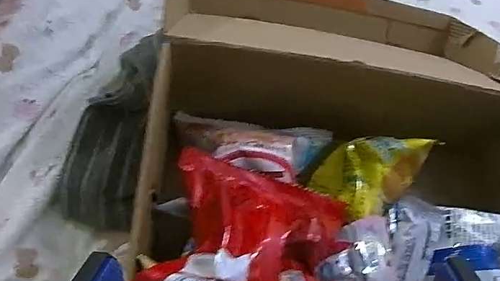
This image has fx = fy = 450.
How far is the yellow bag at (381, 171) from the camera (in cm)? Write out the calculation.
Real size ≈ 5.6 cm
Edges: (342, 143), (406, 190)
Apparent size = √((406 − 342)² + (190 − 143)²) = 79 px
Depth = focal length × real size ÷ apparent size = 450 × 5.6 ÷ 79 = 31.9 cm
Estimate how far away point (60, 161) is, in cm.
34.0
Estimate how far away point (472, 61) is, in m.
0.408
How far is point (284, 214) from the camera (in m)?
0.232
